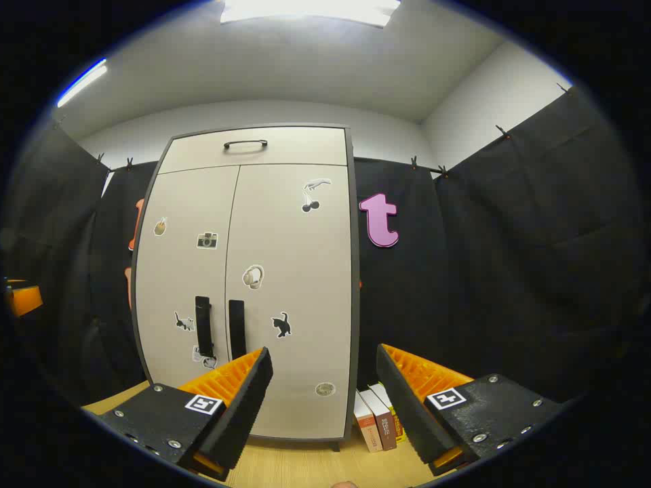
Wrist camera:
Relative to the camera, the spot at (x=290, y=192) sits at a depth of 46.5 cm.
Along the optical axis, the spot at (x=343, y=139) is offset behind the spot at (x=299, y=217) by 7.2 cm.
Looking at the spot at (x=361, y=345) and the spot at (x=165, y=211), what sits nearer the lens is the spot at (x=165, y=211).
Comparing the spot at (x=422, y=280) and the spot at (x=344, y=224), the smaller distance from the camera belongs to the spot at (x=344, y=224).
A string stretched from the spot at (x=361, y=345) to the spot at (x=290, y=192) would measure 80.8 cm.
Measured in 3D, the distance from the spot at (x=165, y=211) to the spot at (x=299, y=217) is 34.2 cm.
